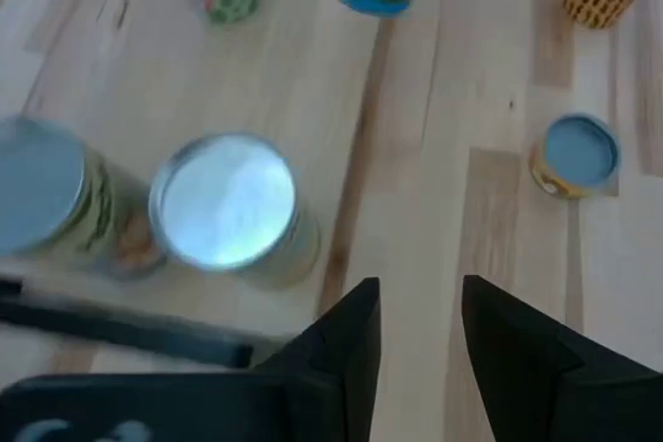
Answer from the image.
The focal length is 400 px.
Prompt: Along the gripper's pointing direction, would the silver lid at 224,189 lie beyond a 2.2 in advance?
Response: yes

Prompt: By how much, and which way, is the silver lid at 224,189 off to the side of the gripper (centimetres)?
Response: left: 8.6 cm

